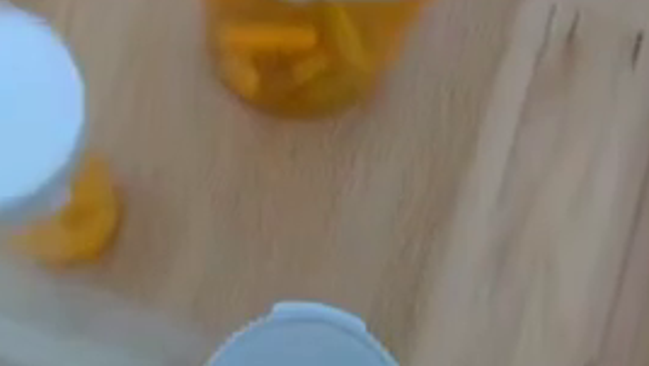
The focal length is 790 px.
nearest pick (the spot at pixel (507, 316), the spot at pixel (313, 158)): spot at pixel (313, 158)
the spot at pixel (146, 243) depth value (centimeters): 15.6
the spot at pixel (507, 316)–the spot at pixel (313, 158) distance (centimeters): 17.8
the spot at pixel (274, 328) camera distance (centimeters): 9.3
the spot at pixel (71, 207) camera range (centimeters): 13.0
